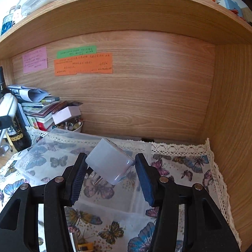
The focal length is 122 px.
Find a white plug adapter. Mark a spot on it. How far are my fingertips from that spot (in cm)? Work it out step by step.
Where the fingertips would meet: pixel (111, 160), depth ≈ 12.9 cm
White plug adapter: pixel (109, 163), depth ≈ 10.3 cm
Forward = object depth − fingertip depth = 10.3 − 12.9 = -2.6 cm
Right of the fingertips ≈ -0.2 cm
Down from the fingertips ≈ -0.4 cm
Straight-line distance = √(forward² + right² + down²) = √((-2.6)² + (-0.2)² + (-0.4)²) = 2.6 cm
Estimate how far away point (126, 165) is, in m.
0.099
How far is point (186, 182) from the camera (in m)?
0.224
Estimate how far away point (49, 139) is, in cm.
35.5
